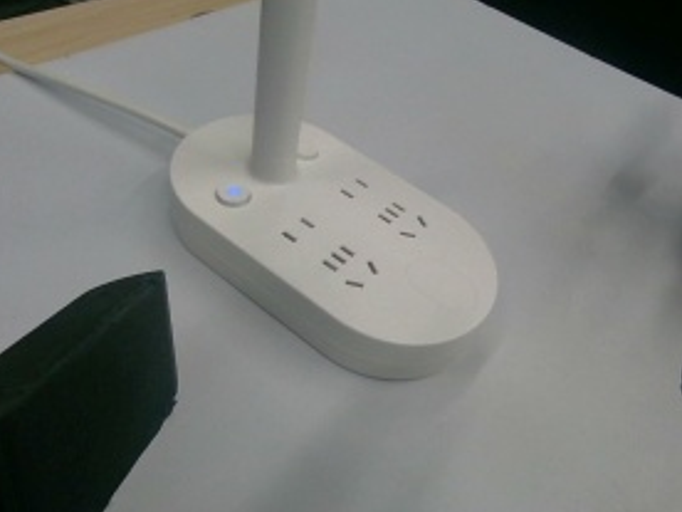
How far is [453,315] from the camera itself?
0.234m

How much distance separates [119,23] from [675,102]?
0.505 metres

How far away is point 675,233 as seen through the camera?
1.161ft

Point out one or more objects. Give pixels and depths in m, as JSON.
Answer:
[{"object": "lit blue button", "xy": [233, 191], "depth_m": 0.260}]

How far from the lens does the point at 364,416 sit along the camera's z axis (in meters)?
0.230

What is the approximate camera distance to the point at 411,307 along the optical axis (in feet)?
0.766

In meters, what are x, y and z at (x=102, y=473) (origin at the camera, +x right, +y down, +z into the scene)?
(-0.031, 0.028, 0.072)

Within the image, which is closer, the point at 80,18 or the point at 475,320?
the point at 475,320

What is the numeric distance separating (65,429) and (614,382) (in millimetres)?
265

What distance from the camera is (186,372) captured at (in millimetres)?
230

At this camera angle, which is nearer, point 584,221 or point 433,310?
point 433,310

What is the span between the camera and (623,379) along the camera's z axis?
0.264 meters

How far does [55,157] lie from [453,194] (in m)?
0.231

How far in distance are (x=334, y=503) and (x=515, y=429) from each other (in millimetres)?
88

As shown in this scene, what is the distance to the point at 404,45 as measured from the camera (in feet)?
1.527

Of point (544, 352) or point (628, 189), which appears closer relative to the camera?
point (544, 352)

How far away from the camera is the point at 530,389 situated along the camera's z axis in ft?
0.825

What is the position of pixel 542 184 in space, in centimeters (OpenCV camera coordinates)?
(14.1, -5.0, 36.5)
